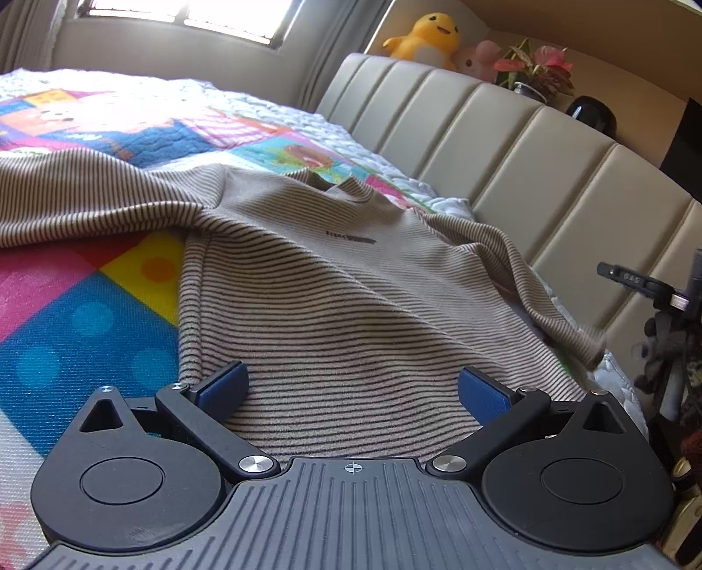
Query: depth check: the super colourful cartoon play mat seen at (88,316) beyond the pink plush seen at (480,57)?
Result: No.
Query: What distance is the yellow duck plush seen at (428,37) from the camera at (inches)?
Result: 39.3 in.
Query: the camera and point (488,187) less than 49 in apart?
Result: Yes.
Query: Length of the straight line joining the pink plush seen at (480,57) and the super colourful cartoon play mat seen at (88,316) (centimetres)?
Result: About 152.6 cm apart.
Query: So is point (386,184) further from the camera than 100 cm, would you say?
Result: No.
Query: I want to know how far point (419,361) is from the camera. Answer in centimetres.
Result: Roughly 19.3 cm from the viewpoint.
